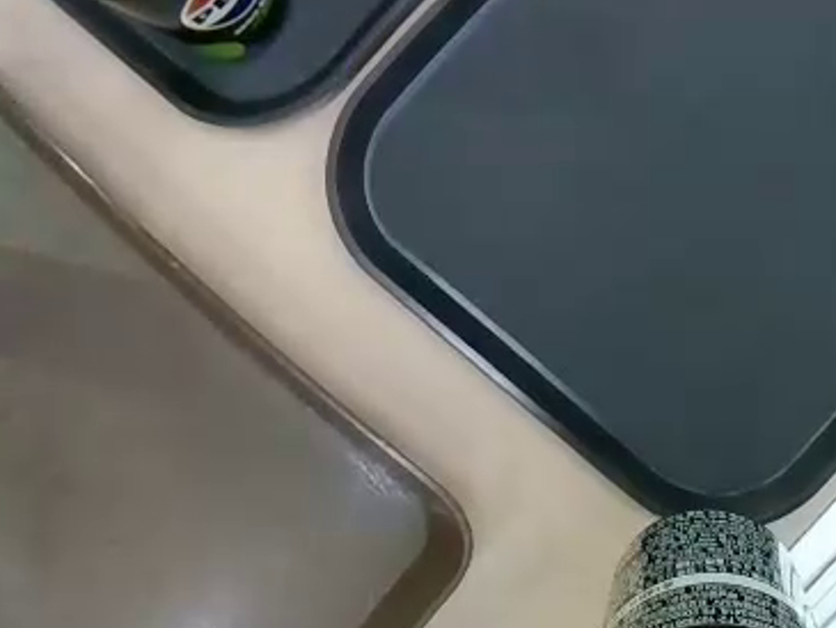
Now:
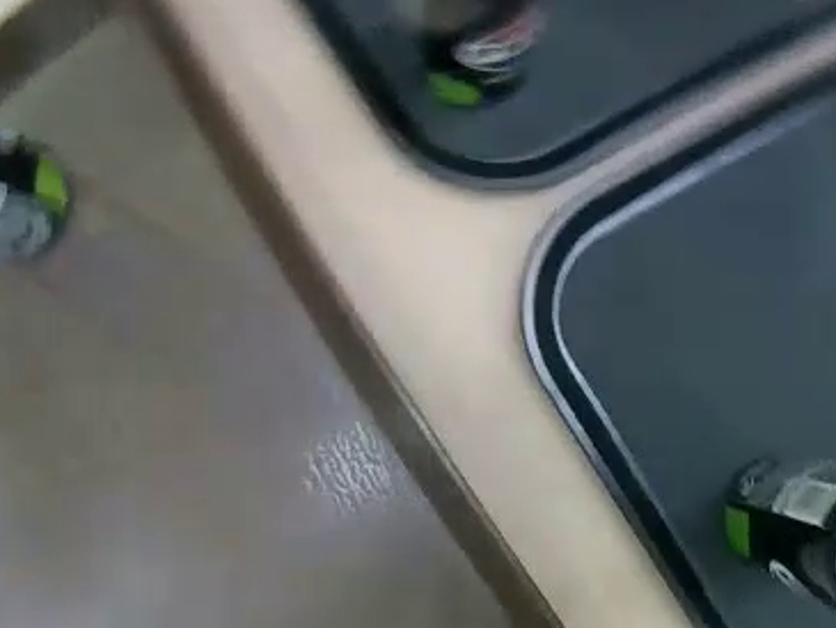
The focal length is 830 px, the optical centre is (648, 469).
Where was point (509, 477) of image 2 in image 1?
[382, 366]
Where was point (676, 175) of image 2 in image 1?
[449, 35]
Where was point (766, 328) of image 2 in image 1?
[583, 146]
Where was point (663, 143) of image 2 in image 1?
[428, 12]
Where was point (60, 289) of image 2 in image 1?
out of view
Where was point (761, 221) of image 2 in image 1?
[547, 45]
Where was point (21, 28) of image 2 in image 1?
out of view
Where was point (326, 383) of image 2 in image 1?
[205, 338]
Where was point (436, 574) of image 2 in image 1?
[346, 472]
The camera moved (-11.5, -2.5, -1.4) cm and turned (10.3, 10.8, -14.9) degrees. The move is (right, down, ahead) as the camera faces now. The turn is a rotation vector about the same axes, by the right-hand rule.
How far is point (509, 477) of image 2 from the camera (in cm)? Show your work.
In image 1: (382, 366)
Lens distortion: too large to triangulate
Depth ≈ 34.3 cm
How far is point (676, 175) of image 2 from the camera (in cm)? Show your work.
In image 1: (449, 35)
Lens distortion: too large to triangulate
Depth ≈ 34.4 cm
